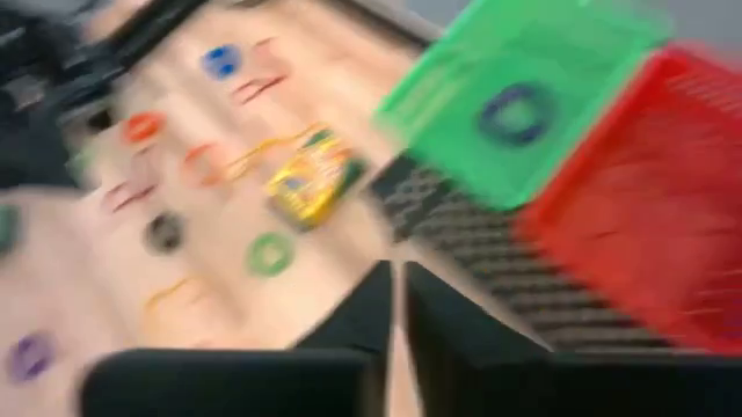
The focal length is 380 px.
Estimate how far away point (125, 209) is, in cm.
51.4
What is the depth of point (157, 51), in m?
0.613
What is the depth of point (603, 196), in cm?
25.4
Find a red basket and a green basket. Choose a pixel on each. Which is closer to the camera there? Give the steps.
Red basket: at (632, 219), depth ≈ 24.5 cm
Green basket: at (506, 92), depth ≈ 29.7 cm
Depths: 24.5 < 29.7
Closer to the camera: red basket
